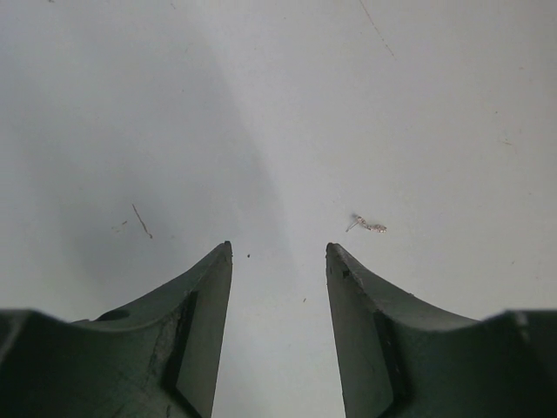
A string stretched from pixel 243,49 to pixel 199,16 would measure 34 mm.
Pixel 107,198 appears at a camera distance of 222 mm.
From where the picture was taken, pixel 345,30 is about 230 mm away.
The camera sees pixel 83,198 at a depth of 220 mm.
